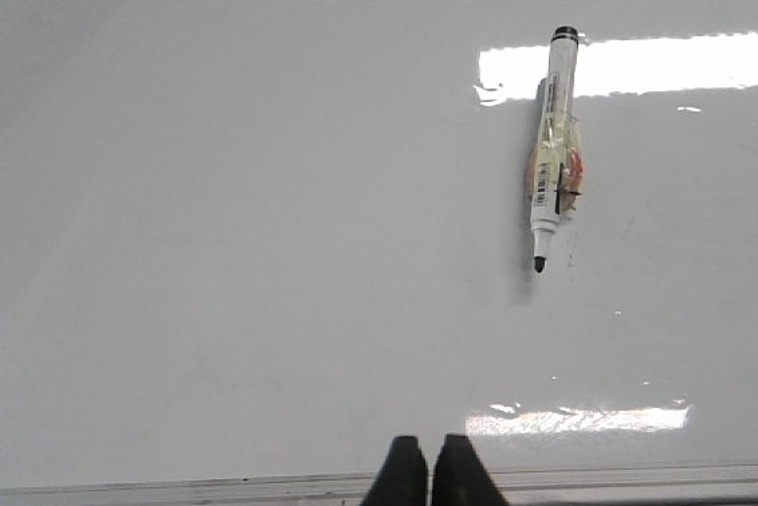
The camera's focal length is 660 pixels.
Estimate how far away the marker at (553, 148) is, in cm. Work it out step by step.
Real span ≈ 2.2 cm
Endpoints: (535, 147), (577, 151)
Span in the image = sqrt((577 - 535)^2 + (151 - 147)^2) = 42 px
Distance = focal length * real span / span in the image = 660 * 2.2 / 42 = 34.6 cm
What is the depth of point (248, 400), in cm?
33.2
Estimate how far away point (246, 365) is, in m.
0.337
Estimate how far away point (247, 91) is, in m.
0.383
